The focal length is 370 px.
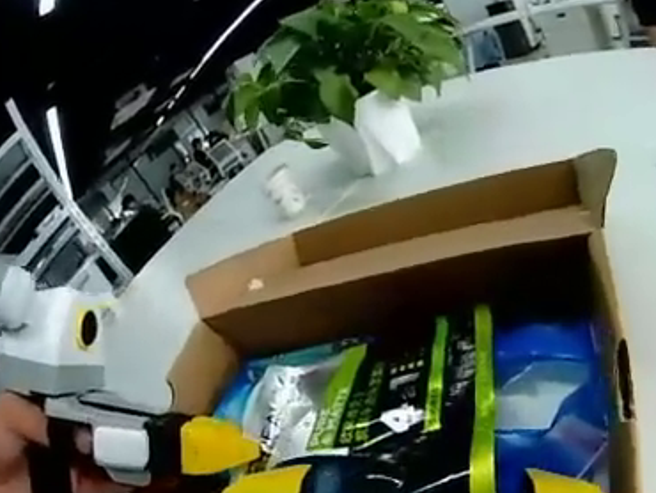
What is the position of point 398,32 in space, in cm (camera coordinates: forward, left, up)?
(43.5, -7.5, 28.6)

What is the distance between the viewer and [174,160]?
5758 millimetres

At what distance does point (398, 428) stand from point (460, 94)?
840mm

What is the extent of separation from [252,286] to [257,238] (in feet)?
1.16

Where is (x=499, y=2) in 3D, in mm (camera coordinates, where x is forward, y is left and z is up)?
(3837, -1984, 3349)

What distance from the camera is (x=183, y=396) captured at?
0.26 metres

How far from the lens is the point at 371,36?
47.6cm

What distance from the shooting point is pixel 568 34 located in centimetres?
211.4

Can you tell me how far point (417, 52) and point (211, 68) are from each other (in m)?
6.24

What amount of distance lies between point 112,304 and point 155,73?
531.9 cm

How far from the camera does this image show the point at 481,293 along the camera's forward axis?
0.17m

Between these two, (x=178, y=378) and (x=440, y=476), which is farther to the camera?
(x=178, y=378)

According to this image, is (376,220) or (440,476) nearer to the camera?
(440,476)

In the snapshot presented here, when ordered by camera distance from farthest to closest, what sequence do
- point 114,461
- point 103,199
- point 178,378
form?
point 103,199, point 178,378, point 114,461

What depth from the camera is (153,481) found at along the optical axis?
0.16 meters

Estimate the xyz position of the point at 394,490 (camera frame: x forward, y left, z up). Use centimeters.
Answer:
(11.6, -2.1, -9.0)

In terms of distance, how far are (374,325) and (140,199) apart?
20.135 ft

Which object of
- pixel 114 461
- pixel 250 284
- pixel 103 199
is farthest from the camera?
pixel 103 199

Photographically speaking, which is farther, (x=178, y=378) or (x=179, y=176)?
(x=179, y=176)

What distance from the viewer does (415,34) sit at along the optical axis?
1.468ft

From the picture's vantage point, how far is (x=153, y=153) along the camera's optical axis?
222.35 inches

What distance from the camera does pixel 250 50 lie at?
18.508 feet

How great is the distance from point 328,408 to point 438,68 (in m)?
0.54
